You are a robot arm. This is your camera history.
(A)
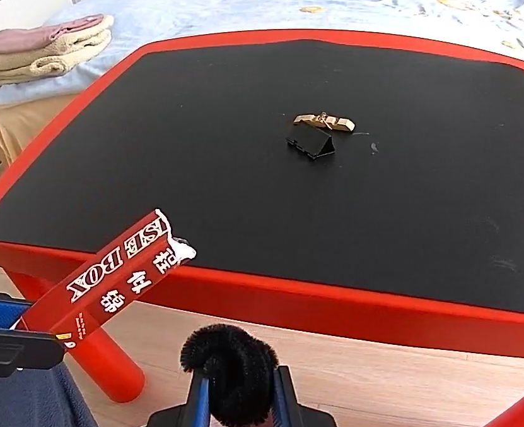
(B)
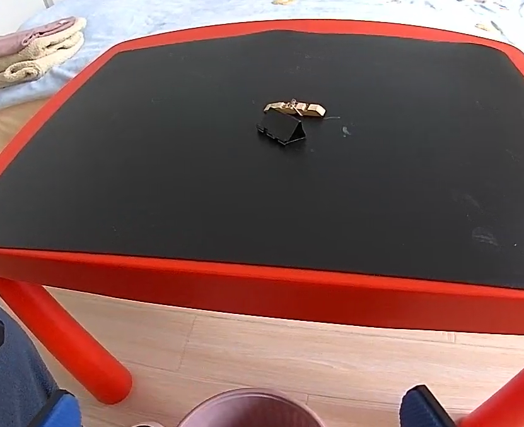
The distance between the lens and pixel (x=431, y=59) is 0.454 m.
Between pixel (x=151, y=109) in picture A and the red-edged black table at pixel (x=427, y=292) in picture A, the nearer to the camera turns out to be the red-edged black table at pixel (x=427, y=292) in picture A.
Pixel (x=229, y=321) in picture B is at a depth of 0.747 m.
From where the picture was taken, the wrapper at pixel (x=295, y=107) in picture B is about 0.366 m away.
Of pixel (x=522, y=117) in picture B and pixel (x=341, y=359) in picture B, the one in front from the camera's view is pixel (x=522, y=117) in picture B.
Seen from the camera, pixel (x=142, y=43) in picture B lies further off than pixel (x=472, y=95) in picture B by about 0.253 m.
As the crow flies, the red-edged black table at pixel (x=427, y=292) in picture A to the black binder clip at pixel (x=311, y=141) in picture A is 0.172 m.
